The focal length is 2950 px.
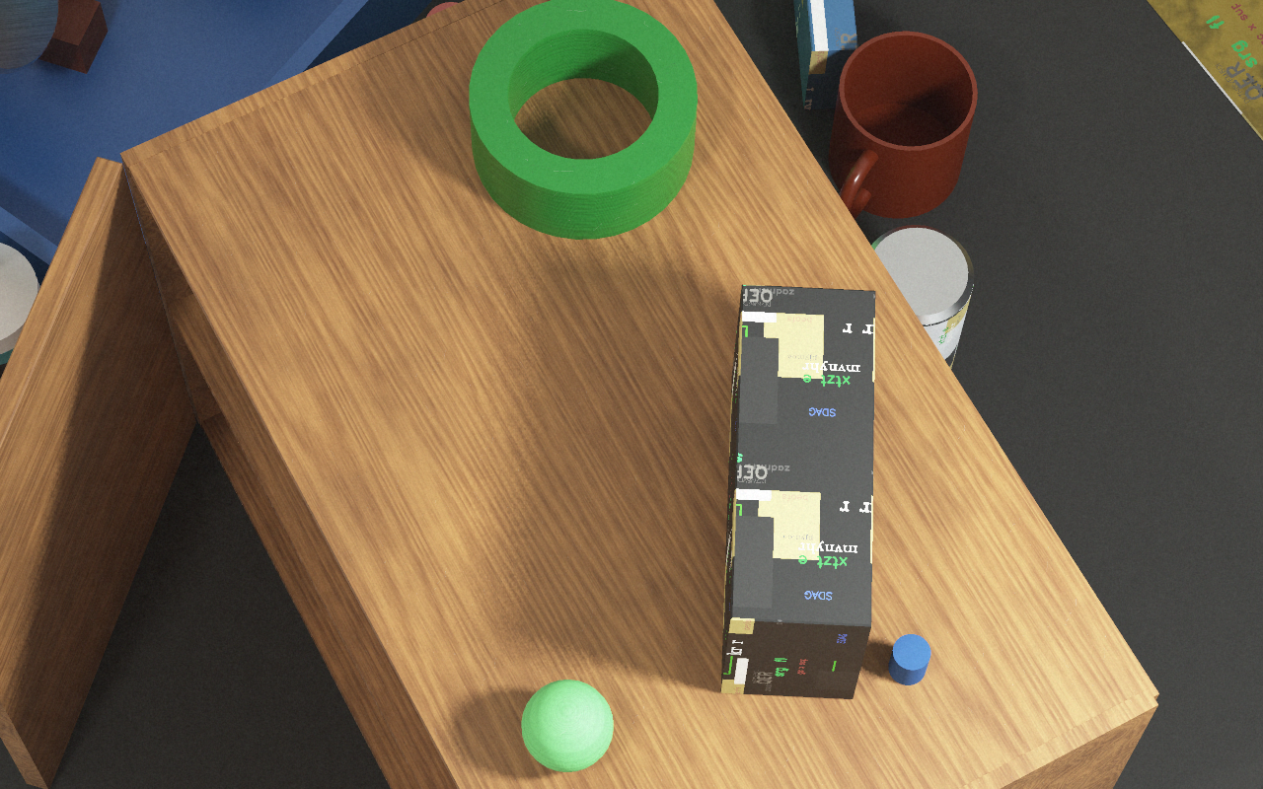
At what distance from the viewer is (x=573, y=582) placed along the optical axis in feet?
4.666

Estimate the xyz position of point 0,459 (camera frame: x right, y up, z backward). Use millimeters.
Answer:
(-311, -32, -1453)

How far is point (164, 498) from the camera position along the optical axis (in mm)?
1783

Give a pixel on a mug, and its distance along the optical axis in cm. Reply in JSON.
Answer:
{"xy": [901, 110], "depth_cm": 190.9}

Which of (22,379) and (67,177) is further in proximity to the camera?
(67,177)

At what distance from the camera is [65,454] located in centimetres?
155.8

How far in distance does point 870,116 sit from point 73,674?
0.622m

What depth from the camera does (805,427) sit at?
1349 mm

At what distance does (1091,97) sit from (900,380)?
0.514 m

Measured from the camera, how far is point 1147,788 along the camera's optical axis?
67.83 inches

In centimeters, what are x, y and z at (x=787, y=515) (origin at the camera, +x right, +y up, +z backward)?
(7.1, -5.5, -133.0)

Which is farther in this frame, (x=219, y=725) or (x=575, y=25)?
(x=219, y=725)

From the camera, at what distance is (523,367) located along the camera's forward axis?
57.87 inches

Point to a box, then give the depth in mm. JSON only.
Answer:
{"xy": [799, 492], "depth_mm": 1335}

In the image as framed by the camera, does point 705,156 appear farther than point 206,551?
No

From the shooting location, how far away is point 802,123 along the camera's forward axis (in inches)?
75.12

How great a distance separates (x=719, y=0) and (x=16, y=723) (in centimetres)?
68.1

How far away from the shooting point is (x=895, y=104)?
1.911 metres

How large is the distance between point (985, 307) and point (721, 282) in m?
0.403
